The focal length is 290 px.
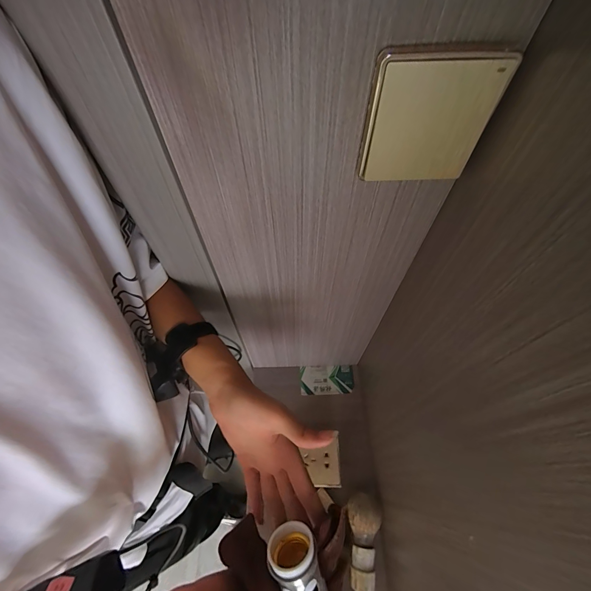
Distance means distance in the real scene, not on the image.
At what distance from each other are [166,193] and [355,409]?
1.848ft

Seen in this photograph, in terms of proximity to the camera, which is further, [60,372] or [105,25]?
[60,372]

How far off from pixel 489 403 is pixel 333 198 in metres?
0.21

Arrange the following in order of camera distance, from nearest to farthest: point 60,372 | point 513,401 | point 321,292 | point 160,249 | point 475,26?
point 475,26 → point 513,401 → point 60,372 → point 160,249 → point 321,292

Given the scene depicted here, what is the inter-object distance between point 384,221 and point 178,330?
10.40 inches

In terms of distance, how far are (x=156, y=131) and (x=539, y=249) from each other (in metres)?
0.28

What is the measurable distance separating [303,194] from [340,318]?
0.25 m

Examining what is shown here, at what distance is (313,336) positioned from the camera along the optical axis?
0.52m

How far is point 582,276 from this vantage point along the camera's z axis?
5.83 inches

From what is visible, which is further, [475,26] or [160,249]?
[160,249]

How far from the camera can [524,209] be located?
19.1 centimetres

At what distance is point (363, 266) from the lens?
0.36 metres

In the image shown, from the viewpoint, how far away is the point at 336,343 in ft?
1.84

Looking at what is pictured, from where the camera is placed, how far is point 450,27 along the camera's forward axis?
17.1 cm

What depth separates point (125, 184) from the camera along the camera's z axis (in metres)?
0.27

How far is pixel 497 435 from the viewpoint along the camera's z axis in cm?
21.1

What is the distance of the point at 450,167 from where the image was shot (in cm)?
22.6

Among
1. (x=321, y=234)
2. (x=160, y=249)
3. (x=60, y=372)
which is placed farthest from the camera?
(x=160, y=249)

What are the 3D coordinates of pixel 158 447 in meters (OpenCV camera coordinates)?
(-0.151, 0.166, 0.322)

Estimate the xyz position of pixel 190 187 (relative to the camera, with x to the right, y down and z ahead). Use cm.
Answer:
(-9.2, -9.5, 25.6)

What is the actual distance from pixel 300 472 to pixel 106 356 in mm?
214

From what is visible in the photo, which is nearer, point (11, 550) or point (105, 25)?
point (105, 25)

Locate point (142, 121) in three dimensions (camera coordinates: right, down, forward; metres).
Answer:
(-0.114, -0.130, 0.219)
